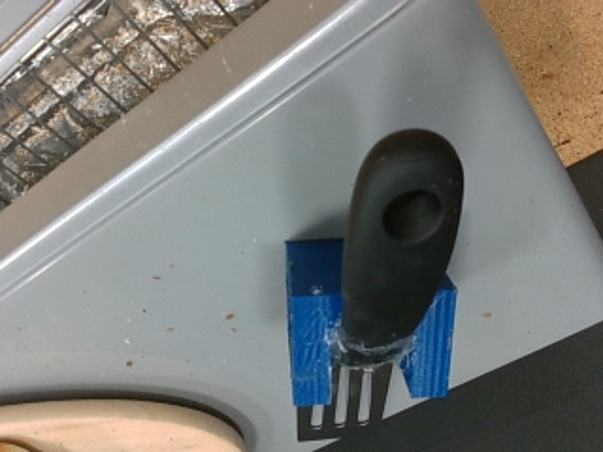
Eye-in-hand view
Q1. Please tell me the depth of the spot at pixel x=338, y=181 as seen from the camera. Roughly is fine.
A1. 189 mm

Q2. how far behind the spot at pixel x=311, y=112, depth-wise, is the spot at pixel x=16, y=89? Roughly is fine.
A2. 165 mm

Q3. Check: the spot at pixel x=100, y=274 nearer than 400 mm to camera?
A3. Yes

